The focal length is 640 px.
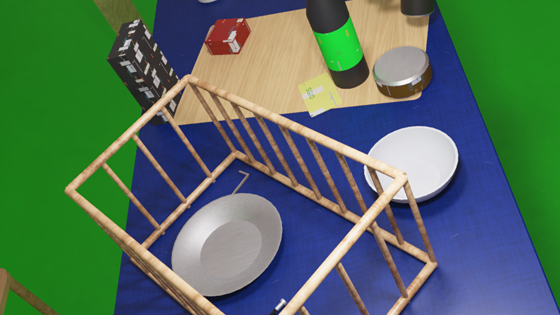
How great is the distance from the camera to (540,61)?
7.064ft

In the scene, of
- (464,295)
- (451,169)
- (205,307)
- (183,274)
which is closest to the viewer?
(205,307)

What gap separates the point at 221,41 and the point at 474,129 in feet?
1.667

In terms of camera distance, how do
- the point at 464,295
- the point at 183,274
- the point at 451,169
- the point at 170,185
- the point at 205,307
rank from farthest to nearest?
1. the point at 170,185
2. the point at 183,274
3. the point at 451,169
4. the point at 464,295
5. the point at 205,307

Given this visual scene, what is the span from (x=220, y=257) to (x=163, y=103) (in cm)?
22.4

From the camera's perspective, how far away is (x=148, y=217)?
3.049 feet

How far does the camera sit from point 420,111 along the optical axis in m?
0.933

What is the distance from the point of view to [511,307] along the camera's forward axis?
70.0 cm

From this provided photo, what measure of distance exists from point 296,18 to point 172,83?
0.260 metres

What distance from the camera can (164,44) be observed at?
1.306 m

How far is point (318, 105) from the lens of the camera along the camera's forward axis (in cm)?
101.8

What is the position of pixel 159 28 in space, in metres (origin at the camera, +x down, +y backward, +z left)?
(-0.271, -1.354, 0.254)

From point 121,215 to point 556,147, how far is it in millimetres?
1517

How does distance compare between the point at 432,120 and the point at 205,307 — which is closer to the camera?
the point at 205,307

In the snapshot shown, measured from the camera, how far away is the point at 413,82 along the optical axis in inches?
36.87

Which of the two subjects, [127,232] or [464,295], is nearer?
[464,295]

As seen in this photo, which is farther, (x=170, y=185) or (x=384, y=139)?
(x=170, y=185)

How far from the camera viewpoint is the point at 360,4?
45.39 inches

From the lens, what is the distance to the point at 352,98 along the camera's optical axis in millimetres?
1002

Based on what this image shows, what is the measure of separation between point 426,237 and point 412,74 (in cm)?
30.4

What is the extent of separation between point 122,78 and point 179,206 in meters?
0.246

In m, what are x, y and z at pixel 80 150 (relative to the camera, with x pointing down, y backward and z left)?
(-0.028, -2.765, 0.854)

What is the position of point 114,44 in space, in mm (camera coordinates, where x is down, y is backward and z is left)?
(-185, -1051, 270)
